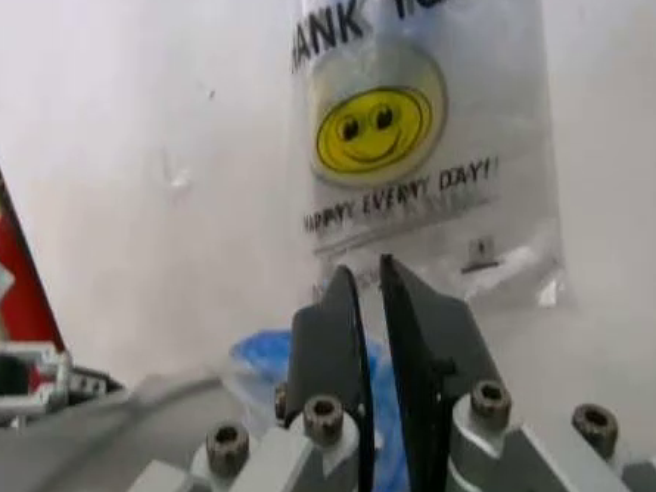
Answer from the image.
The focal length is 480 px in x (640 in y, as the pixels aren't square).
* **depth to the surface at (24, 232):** 90.4 cm
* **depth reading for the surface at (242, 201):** 64.1 cm
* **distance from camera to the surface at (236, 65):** 59.2 cm
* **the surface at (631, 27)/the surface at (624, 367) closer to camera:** the surface at (631, 27)
